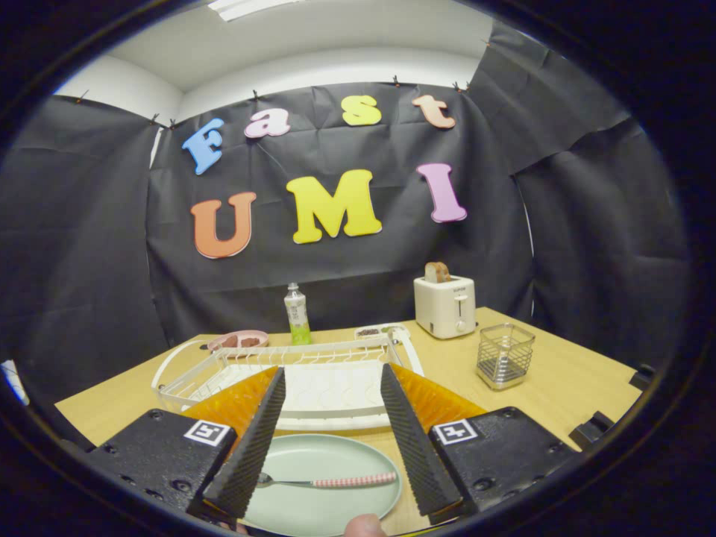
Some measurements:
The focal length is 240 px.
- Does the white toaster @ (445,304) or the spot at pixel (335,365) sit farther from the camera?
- The white toaster @ (445,304).
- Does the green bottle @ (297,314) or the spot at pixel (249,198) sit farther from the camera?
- The spot at pixel (249,198).
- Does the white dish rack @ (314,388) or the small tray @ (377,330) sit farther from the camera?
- The small tray.
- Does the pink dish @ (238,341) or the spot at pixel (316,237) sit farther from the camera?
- The spot at pixel (316,237).
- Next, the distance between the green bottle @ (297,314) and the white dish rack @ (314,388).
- Approx. 28.8 centimeters.
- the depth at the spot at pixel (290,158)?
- Approx. 89.7 centimeters.
